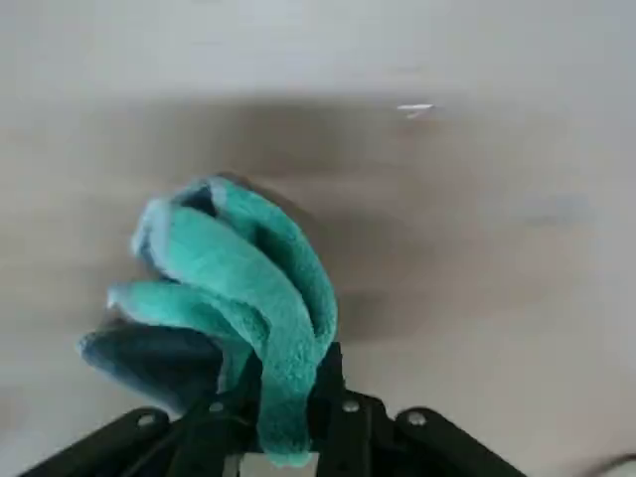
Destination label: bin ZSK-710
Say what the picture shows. The picture shows a black gripper holding a folded teal-green cloth over a pale surface.
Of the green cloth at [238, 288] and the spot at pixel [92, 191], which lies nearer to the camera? green cloth at [238, 288]
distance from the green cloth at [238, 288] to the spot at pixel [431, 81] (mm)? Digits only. 112
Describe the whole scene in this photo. A black gripper at the bottom of the view holds a bunched-up teal-green cloth with a darker, bluish-grey underside. Behind it is a pale, blurry surface with soft shadows and a small shiny white mark near the top. A bit of a rounded, light-coloured object with a dark edge shows in the bottom right corner.
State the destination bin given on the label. The destination is bin ZSK-710.
